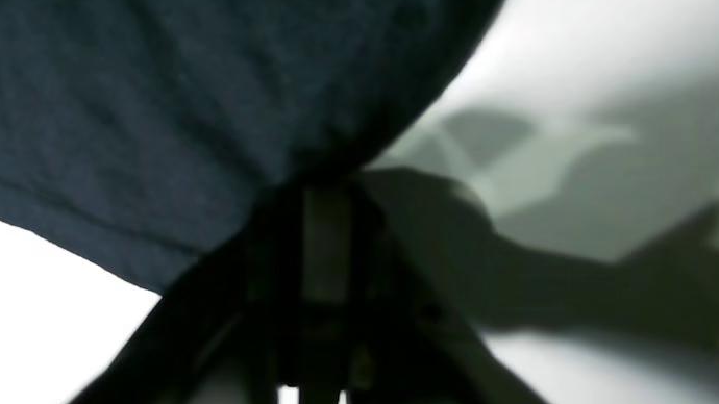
Prompt: Who's farther from the camera here, pixel 692,20 or pixel 338,14? Answer in a sentence.
Response: I think pixel 338,14.

Prompt: What depth would a depth sensor at the camera report for pixel 522,182? Tell me briefly.
Response: 10.3 cm or so.

Prompt: What's the camera depth reading for pixel 565,152? Tell me briefly.
Response: Somewhere near 9.8 cm.

Prompt: What's the length of the vector from pixel 692,20 to pixel 618,155? Tell me briefly.
Response: Somewhere around 2.1 cm.

